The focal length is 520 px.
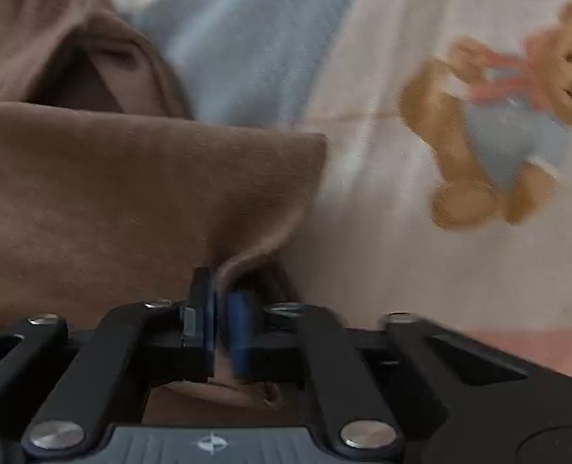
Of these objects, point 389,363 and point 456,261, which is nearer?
point 389,363

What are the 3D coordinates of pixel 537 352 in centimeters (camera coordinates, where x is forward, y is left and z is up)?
(12.7, -6.7, -3.4)

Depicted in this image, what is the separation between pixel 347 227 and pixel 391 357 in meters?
0.06

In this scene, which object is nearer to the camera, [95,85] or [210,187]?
[210,187]

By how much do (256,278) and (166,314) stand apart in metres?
0.04

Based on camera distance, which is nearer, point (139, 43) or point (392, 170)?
point (392, 170)

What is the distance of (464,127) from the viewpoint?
0.439ft

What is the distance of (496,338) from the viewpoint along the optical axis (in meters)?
0.13

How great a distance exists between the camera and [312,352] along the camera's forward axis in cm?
8.5

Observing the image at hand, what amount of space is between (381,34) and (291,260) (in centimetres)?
6.9

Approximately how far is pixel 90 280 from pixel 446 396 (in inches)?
4.93

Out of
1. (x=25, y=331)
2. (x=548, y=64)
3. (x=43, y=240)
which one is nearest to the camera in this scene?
(x=25, y=331)

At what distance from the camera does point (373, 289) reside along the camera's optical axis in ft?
0.48

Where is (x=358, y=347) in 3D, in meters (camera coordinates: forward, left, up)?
(0.089, -0.013, -0.020)

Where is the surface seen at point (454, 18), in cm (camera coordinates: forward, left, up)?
(13.4, -4.9, 5.8)

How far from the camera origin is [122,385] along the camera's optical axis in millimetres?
73

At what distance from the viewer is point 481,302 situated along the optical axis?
13.3 centimetres

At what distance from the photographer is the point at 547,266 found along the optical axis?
0.12m

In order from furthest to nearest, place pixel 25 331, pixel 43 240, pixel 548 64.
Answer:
pixel 43 240 → pixel 548 64 → pixel 25 331

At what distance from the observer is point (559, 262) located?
123 mm

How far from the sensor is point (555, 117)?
124mm

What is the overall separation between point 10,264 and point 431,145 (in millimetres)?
146

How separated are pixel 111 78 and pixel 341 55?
8.8cm
